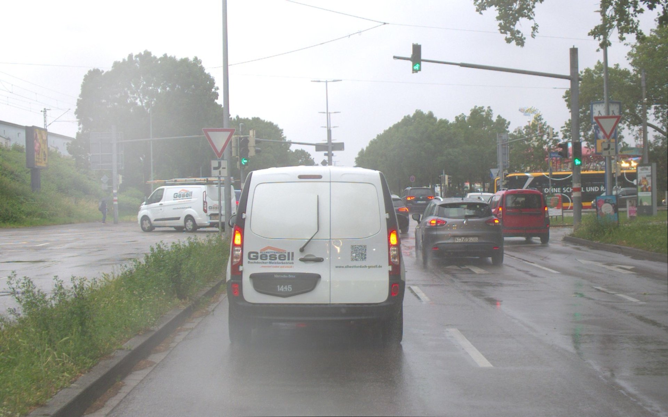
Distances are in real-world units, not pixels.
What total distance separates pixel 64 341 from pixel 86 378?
967mm

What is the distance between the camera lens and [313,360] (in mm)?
10901

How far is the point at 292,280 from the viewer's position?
1107 cm

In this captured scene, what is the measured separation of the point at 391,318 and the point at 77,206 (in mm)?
68869

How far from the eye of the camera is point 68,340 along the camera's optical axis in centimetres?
938

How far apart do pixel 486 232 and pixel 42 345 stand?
632 inches

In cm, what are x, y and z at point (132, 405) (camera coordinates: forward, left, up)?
(862, 144, -145)

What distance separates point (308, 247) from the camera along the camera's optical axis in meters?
11.0

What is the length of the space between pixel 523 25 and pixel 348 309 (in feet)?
68.9

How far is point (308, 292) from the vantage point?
36.3 feet

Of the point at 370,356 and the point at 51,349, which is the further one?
the point at 370,356

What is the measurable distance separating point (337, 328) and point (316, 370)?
447 millimetres

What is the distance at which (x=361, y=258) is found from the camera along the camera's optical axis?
11060mm

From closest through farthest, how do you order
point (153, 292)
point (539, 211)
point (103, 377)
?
point (103, 377), point (153, 292), point (539, 211)

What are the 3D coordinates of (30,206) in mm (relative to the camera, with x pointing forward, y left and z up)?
(73462, 18601, -118)

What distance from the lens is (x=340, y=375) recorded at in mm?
10988

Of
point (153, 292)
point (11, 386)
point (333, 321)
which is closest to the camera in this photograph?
point (11, 386)

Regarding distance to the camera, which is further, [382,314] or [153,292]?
[153,292]

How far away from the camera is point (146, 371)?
33.2ft

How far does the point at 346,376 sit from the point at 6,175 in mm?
67013

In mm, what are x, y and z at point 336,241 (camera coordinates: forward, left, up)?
(11064, -49, -342)

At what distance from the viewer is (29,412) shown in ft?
23.8

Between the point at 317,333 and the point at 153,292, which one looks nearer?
the point at 317,333
